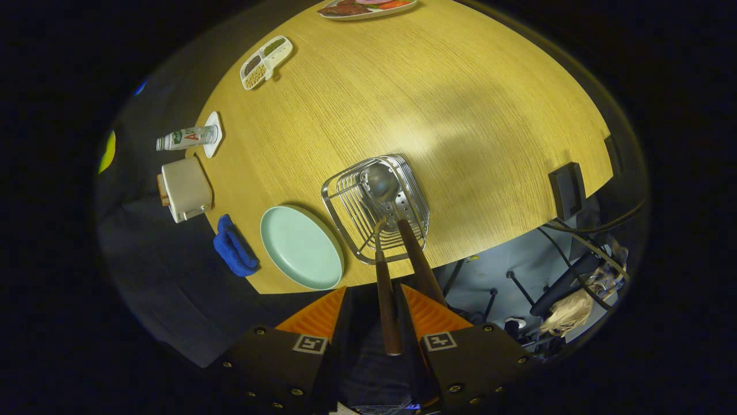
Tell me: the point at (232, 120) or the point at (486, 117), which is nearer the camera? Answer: the point at (486, 117)
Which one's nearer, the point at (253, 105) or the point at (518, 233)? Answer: the point at (518, 233)
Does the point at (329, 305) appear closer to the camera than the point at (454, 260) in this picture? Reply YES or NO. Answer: YES
